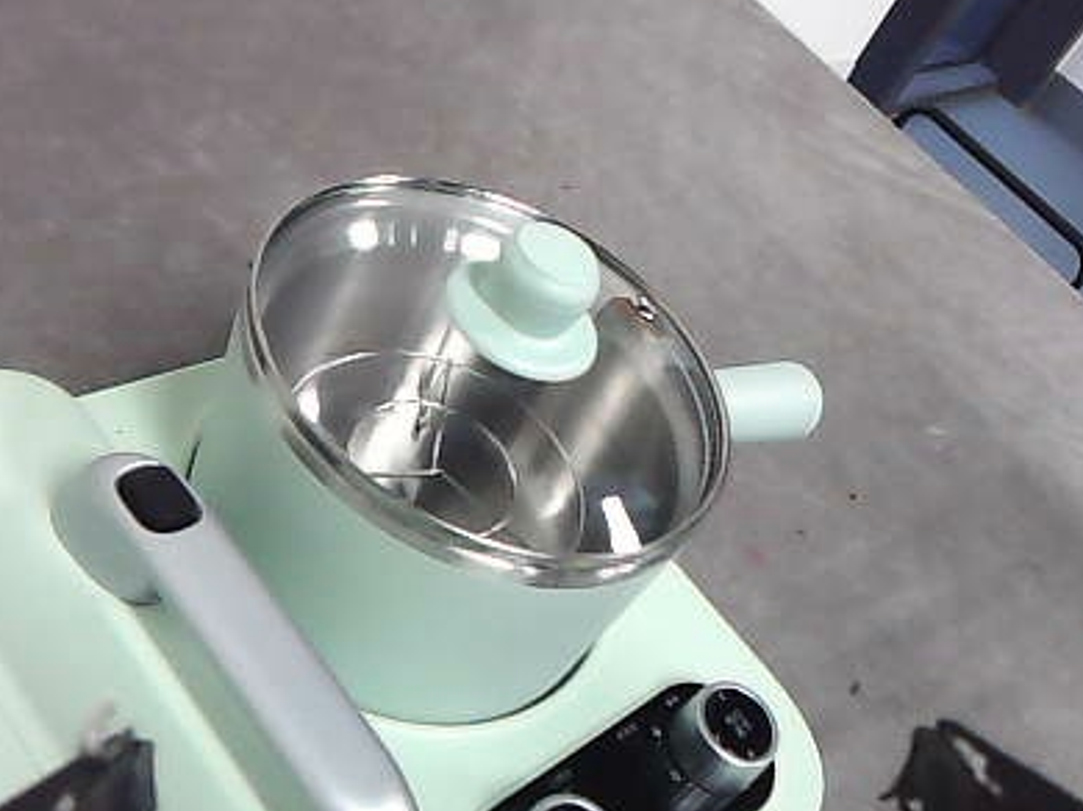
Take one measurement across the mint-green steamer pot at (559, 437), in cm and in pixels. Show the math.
Actual size ≈ 15.3 cm
Edges: (272, 233), (638, 591)
Size in the image = √((638 - 272)² + (591 - 233)²) = 512 px
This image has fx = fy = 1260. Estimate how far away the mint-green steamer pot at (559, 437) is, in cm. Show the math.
Distance = focal length × actual size / size in the image = 1260 × 15.3 / 512 = 37.7 cm
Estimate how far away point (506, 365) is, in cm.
35.7
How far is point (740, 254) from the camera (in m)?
0.773
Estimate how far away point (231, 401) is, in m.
0.366
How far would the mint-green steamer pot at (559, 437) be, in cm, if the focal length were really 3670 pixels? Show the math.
Distance = focal length × actual size / size in the image = 3670 × 15.3 / 512 = 109.7 cm
